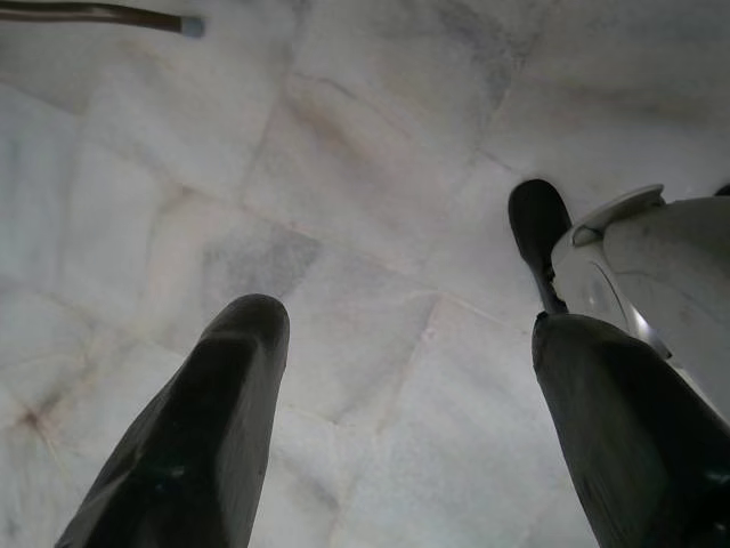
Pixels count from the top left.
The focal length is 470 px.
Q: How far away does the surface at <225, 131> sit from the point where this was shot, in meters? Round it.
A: 0.67
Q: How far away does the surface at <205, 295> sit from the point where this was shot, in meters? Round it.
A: 0.71
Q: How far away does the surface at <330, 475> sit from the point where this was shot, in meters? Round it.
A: 0.71
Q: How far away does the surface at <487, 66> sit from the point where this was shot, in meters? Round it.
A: 0.59
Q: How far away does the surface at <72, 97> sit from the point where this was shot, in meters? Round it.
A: 0.75
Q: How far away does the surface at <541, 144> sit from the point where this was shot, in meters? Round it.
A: 0.59
